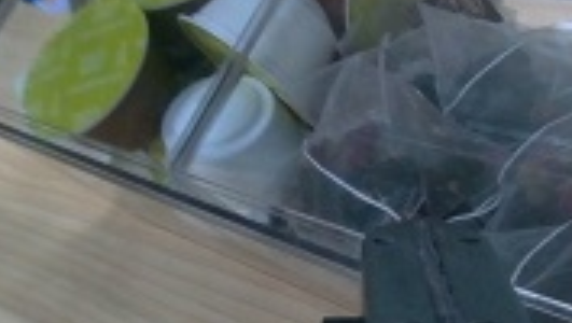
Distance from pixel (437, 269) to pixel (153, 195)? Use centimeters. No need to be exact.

11 centimeters.

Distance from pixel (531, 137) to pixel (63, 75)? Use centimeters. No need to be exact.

15 centimeters.

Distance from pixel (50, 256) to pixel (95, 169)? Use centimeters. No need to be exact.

12 centimeters.

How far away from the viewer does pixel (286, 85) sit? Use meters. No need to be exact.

0.22 meters.

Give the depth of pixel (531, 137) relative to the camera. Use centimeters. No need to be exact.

18 centimeters.

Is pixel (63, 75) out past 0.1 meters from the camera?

Yep.

